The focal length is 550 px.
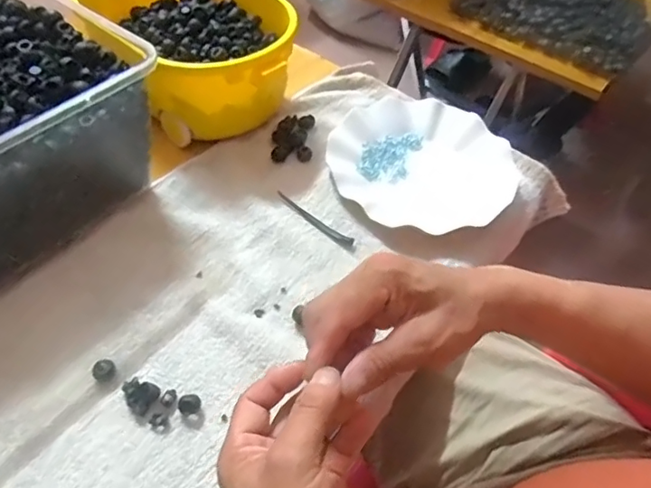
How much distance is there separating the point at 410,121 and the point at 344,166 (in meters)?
0.109

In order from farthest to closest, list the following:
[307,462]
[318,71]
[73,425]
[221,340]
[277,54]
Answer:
[318,71]
[277,54]
[221,340]
[73,425]
[307,462]

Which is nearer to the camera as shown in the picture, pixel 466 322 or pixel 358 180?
pixel 466 322

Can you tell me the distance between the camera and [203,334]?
431mm

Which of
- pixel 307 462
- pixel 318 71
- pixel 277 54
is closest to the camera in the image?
pixel 307 462

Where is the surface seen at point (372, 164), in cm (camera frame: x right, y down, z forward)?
(4.8, -7.9, 55.2)

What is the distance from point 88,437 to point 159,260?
158 mm

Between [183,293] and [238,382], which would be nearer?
[238,382]

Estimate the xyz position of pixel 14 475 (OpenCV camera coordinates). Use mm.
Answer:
(-203, 151, 359)

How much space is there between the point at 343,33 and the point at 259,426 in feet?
5.112

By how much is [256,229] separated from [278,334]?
0.351 feet

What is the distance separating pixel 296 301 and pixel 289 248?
54 mm

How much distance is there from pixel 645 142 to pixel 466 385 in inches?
36.92

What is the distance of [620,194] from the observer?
1.244 m

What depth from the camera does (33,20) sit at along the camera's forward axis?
1.539 feet

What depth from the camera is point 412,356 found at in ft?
1.068

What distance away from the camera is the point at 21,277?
46.9 centimetres

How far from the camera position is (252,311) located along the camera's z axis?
44.6 centimetres

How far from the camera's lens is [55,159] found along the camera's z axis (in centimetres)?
40.7

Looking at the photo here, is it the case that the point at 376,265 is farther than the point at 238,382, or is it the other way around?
the point at 238,382

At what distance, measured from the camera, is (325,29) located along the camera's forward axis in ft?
5.668

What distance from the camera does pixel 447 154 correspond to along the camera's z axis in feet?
1.852

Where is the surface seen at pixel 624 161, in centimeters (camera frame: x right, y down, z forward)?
(65.5, -18.1, 120.7)
